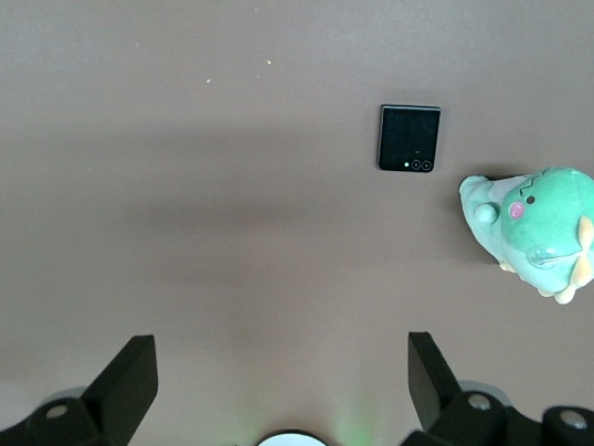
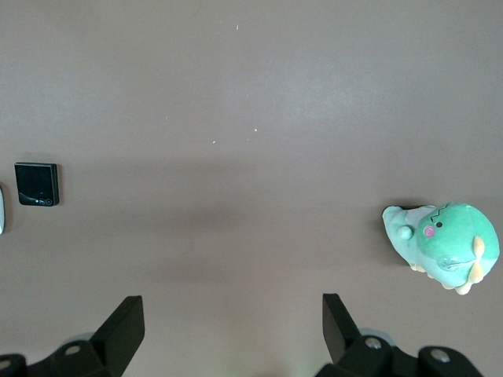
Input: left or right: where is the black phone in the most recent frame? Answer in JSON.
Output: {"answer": "left"}
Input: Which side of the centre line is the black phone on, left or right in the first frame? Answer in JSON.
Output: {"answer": "right"}
